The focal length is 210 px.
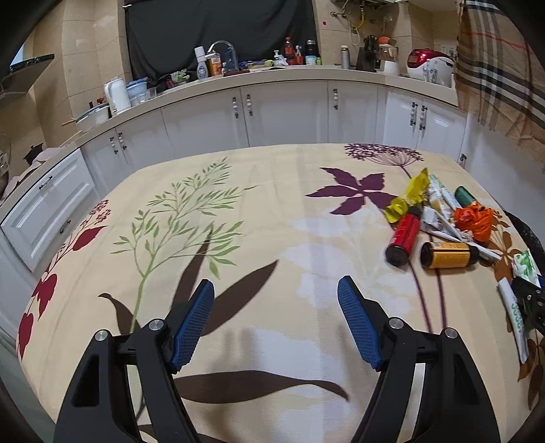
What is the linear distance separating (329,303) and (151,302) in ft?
0.50

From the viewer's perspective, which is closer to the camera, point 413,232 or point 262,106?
point 413,232

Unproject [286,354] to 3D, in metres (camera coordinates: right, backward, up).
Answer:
(0.007, -0.119, -0.082)

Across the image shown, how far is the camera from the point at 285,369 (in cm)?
11.1

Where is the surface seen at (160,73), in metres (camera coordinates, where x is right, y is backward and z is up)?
(-0.886, -1.085, 1.197)

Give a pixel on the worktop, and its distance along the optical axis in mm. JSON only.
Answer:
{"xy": [238, 238], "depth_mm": 205}

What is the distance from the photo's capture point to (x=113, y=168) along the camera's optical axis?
0.99m

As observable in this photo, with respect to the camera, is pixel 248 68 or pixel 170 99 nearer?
pixel 170 99

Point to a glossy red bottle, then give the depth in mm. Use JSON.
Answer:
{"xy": [404, 235], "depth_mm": 157}

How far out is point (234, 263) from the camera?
0.18m

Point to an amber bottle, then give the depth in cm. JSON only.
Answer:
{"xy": [446, 255], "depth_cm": 13.6}

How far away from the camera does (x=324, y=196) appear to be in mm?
245

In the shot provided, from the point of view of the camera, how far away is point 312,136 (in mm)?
1039

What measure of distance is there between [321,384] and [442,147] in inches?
35.61

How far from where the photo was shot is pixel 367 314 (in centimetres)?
7.9

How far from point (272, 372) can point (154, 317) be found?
106mm

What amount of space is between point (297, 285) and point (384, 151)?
12.60 inches

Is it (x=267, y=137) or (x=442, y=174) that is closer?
(x=442, y=174)

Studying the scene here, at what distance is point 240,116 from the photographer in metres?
0.93

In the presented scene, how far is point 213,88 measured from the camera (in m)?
0.81

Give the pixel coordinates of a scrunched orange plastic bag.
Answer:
(475, 221)
